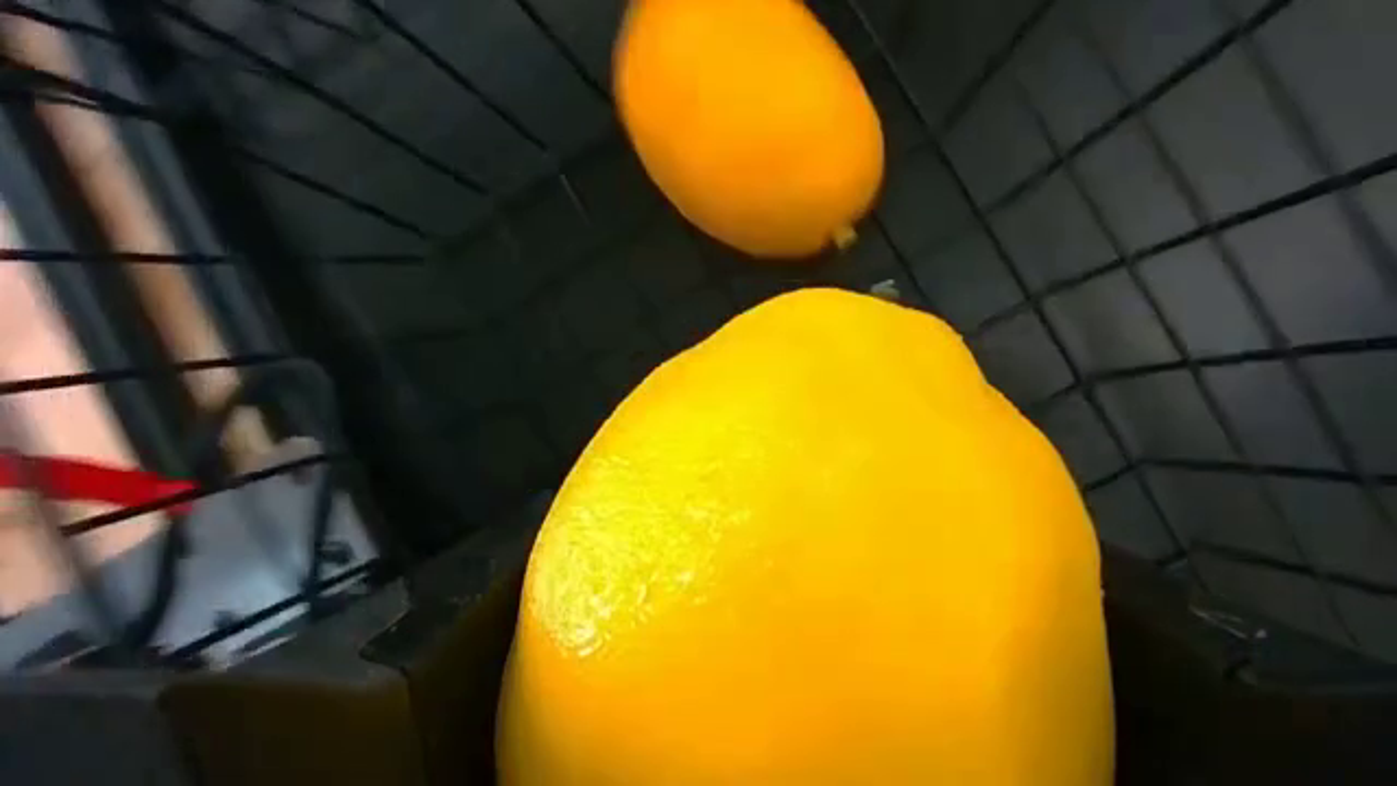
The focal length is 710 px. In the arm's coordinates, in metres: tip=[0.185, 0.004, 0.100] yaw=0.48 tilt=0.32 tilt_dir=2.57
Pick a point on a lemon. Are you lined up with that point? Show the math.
Lemon: at (819, 570)
Going straight down, the gripper lands at: (770, 525)
Offset right in the picture: about 0.007 m
Offset up in the picture: about 0.007 m (as if seen from straight overhead; perspective puts the point's pixel below the landing spot)
Picture right, in the arm's axes = (cos(yaw), sin(yaw)) = (cos(0.48), sin(0.48)) = (0.887, 0.462)
Picture up, in the arm's axes = (-sin(yaw), cos(yaw)) = (-0.462, 0.887)
Move = offset right * picture right + offset up * picture up = 0.007 * (0.887, 0.462) + 0.007 * (-0.462, 0.887) = (0.003, 0.009) m
Target = tip + move = (0.185, 0.004) + (0.003, 0.009) = (0.188, 0.013) m
Distance to move = sqrt(0.003^2 + 0.009^2) = 0.009 m
Lined up (within 0.02 m)? 0.009 < 0.02, so yes
